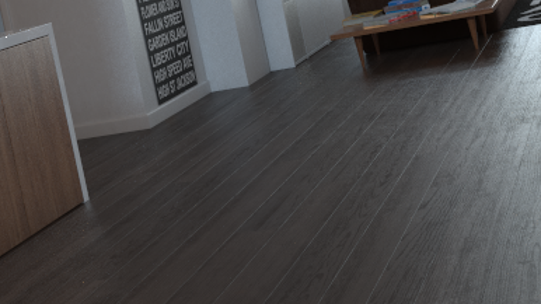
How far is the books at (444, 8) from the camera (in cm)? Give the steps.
Endpoints: (420, 16), (474, 1)
Actual span ≈ 38.4 cm
Apparent span = √((474 − 420)² + (16 − 1)²) = 56 px
Focal length ≈ 1240 px
Distance from the camera = focal length × actual span / apparent span = 1240 × 38.4 / 56 = 850.3 cm
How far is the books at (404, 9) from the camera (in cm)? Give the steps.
Endpoints: (383, 9), (430, 7)
Actual span ≈ 34.3 cm
Apparent span = √((430 − 383)² + (9 − 7)²) = 47 px
Distance from the camera = focal length × actual span / apparent span = 1240 × 34.3 / 47 = 904.9 cm
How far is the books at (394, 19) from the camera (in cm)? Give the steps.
Endpoints: (364, 23), (418, 11)
Actual span ≈ 38.6 cm
Apparent span = √((418 − 364)² + (23 − 11)²) = 55 px
Distance from the camera = focal length × actual span / apparent span = 1240 × 38.6 / 55 = 870.3 cm
